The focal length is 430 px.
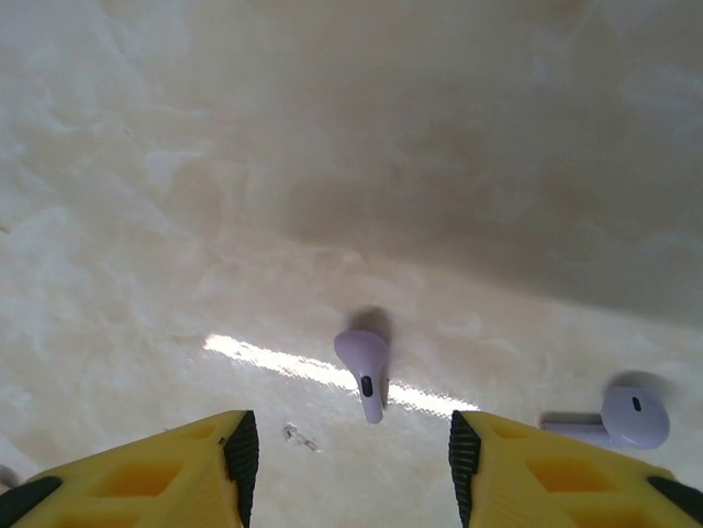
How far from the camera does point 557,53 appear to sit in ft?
0.346

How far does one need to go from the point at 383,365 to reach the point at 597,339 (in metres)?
0.062

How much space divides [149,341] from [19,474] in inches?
4.57

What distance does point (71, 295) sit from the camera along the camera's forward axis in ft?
0.551

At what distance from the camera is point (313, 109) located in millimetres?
125

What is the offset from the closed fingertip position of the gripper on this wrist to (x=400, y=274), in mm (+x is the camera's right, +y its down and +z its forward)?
(14, -34, 37)

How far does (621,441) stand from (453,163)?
0.294ft

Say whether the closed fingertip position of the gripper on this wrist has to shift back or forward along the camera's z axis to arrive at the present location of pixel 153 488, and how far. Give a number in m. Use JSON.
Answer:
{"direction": "back", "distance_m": 0.023}

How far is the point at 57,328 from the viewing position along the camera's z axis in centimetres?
17.4

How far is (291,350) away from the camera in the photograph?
0.147 metres

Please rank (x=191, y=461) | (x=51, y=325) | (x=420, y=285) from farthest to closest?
1. (x=51, y=325)
2. (x=420, y=285)
3. (x=191, y=461)

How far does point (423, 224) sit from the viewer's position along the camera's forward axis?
12.5cm

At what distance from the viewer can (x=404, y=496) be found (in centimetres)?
15.0

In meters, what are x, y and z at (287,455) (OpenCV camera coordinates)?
(-0.024, 0.069, 0.159)

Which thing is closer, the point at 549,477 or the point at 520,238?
the point at 549,477

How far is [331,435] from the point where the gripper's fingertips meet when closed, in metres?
0.063

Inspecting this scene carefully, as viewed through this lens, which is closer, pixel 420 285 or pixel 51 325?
pixel 420 285

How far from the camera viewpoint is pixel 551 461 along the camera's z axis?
0.229 feet

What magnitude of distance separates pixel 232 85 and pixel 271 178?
0.030 meters

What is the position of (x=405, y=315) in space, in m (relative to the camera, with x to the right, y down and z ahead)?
(0.017, 0.014, 0.133)

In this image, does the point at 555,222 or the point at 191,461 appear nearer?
the point at 191,461

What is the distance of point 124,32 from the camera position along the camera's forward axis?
134mm

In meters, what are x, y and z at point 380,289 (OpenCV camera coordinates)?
(0.009, 0.006, 0.133)

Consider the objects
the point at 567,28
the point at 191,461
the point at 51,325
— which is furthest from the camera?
the point at 51,325

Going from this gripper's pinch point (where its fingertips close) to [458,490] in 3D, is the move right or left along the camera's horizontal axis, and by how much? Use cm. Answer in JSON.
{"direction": "right", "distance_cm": 2.1}

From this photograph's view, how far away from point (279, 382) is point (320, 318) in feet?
0.098

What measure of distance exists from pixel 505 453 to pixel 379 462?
8.9 cm
